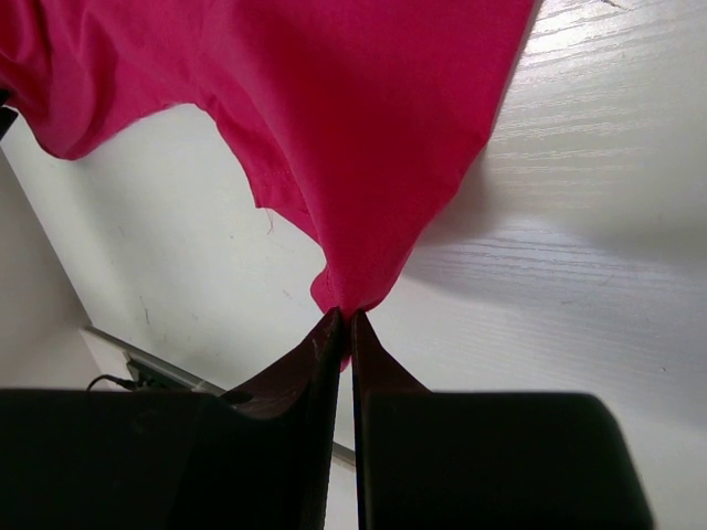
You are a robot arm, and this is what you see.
[request] Tell me how far into the scene the surface at (569, 309) sits, measured from the camera. In mm, please.
[reply] 161 millimeters.
[request] Quick one: depth of the surface at (359, 216)? In mm, please.
[reply] 162 millimeters.
[request] How far is the surface at (471, 140) from me, looking through this camera? In mm, please.
[reply] 154 millimeters.
[request] In the actual world, the surface at (359, 216) is how far from the surface at (568, 243)? In mm, please.
[reply] 75 millimeters.
[request] i need the depth for the surface at (186, 163)
In mm, please.
[reply] 294 millimeters.
[request] Next: the surface at (568, 243) or the surface at (655, 184), which is closer to the camera?
[reply] The surface at (655, 184).
[request] Is the surface at (551, 34) at less than 220 millimeters from the camera? Yes or no?
[reply] Yes.
